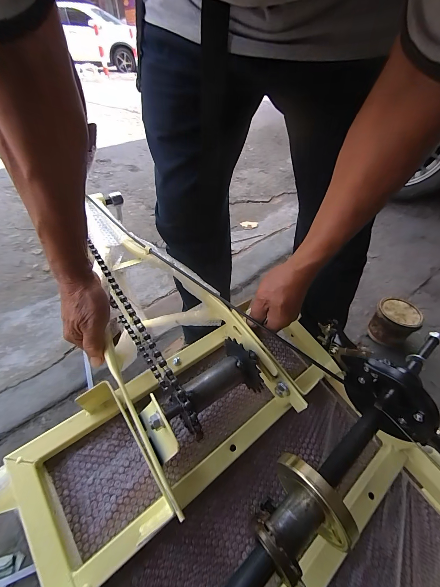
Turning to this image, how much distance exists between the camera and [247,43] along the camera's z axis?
30.6cm

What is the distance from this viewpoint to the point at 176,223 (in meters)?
0.470

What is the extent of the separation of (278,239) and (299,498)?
3.216 feet

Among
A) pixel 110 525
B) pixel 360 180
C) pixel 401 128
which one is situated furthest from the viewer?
pixel 110 525

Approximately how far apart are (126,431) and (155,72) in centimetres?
49.8

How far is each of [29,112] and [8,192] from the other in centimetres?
172.6

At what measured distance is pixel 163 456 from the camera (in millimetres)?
275

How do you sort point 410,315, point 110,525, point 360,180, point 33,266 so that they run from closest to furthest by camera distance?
point 360,180 → point 110,525 → point 410,315 → point 33,266

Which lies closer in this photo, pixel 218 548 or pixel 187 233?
pixel 218 548

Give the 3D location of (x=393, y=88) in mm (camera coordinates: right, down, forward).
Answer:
(154, -182, 230)

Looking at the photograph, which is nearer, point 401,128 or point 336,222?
point 401,128

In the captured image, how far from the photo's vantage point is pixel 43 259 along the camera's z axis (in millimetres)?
1081

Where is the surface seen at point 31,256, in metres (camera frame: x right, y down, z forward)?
(-0.795, -0.155, 1.090)

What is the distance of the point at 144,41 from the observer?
0.351 m

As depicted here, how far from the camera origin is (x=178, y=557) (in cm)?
29.7

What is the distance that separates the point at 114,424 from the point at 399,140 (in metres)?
0.457

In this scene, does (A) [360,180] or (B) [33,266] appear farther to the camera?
(B) [33,266]

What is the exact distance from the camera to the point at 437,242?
4.034 feet

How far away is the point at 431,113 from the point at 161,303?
0.791 m

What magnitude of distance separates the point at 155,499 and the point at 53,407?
0.434 m

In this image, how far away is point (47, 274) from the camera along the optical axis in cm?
102.1

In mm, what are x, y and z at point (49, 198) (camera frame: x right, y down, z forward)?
(-177, -99, 269)

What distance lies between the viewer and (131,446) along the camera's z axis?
13.60 inches
